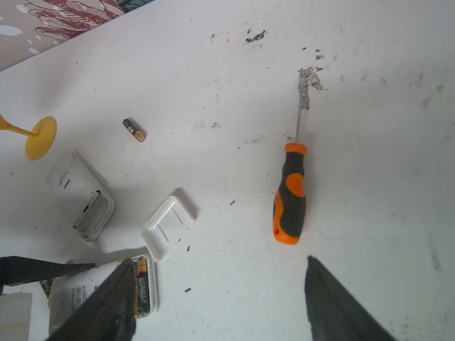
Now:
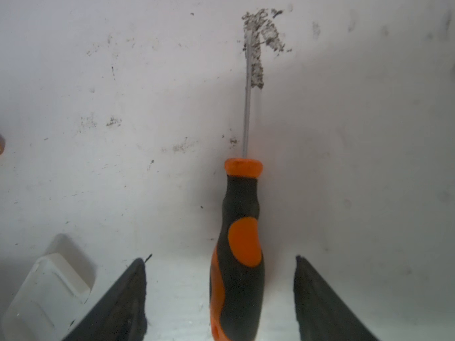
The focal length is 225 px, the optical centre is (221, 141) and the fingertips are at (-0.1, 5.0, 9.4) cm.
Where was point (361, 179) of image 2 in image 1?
[367, 160]
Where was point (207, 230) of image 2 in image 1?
[270, 187]
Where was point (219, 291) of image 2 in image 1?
[280, 208]
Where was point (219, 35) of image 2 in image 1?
[283, 80]
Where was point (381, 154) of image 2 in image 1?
[380, 147]
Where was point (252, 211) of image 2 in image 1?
[300, 171]
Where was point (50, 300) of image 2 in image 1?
[167, 226]
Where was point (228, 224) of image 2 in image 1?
[286, 175]
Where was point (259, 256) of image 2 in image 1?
[303, 194]
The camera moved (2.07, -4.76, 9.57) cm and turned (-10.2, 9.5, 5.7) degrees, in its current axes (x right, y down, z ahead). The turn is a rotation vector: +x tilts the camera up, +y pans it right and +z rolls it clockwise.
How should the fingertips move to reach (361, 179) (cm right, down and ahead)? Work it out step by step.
Match in image 1: (367, 160)
Lens distortion: small
With the camera's turn undone = (367, 160) rotated by (10.2, -9.5, -5.7) degrees = (319, 108)
Disparity in y = 108 - 179 = -71 px
Pixels from centre = 108 - 141 = -33 px
Depth = (focal length · move down - pixels from centre · move ahead) / disparity = (225 · (-4.76) - (-33) · 9.57) / (-71) = (-1071 - (-315.81)) / (-71) = -755.19 / (-71) = 10.6 cm
Right of the camera = (x - centre x) · depth / focal length = (361 - 221) · 10.6 / 225 = 6.6 cm
Down from the camera = (y - centre y) · depth / focal length = (179 - 141) · 10.6 / 225 = 1.8 cm
Offset = (right, down, depth) - fingertips = (6.6, 1.8, 10.6) - (-0.1, 5.0, 9.4) = (6.7, -3.2, 1.2) cm
Between the fingers? no
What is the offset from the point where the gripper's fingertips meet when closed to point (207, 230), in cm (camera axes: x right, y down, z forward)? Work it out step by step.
Match in image 1: (270, 187)
Lens distortion: small
With the camera's turn undone = (270, 187) rotated by (10.2, -9.5, -5.7) degrees = (234, 143)
Disparity in y = 143 - 230 = -87 px
Pixels from centre = 143 - 141 = 2 px
Depth = (focal length · move down - pixels from centre · move ahead) / disparity = (225 · (-4.76) - 2 · 9.57) / (-87) = (-1071 - 19.14) / (-87) = -1090.14 / (-87) = 12.5 cm
Right of the camera ≈ -0.8 cm
Down from the camera ≈ 4.6 cm
Offset = (right, down, depth) - fingertips = (-0.8, 4.6, 12.5) - (-0.1, 5.0, 9.4) = (-0.7, -0.4, 3.1) cm
Between the fingers? no
